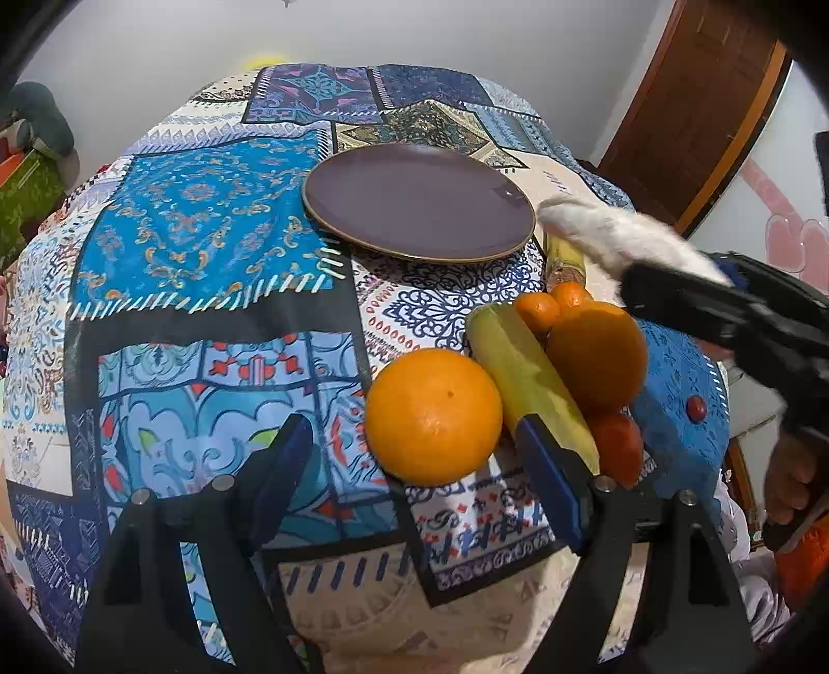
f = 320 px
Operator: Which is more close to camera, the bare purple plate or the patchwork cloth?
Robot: The nearer one is the patchwork cloth.
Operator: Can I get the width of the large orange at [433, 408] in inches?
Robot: Approximately 2.3 in.
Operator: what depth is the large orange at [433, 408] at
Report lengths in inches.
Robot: The large orange at [433, 408] sits about 4.9 in away.
